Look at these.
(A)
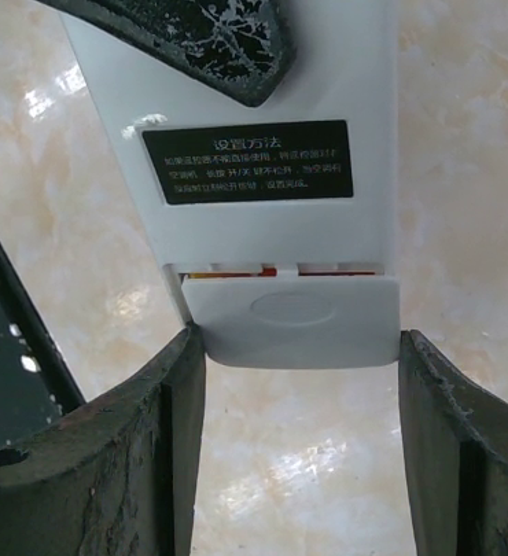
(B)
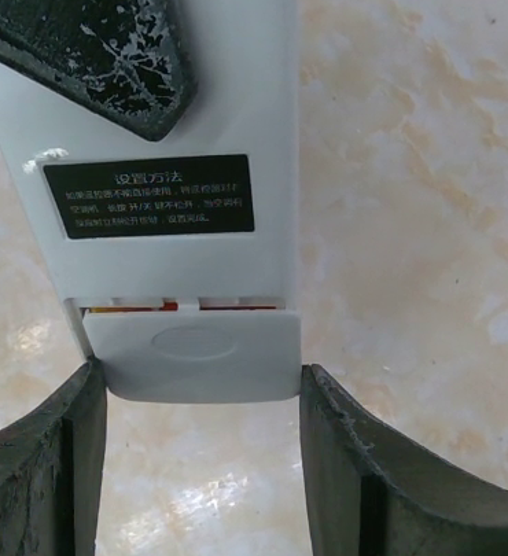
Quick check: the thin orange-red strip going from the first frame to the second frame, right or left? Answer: left
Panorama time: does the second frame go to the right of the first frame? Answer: yes
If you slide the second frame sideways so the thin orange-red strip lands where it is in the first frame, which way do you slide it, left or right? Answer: right
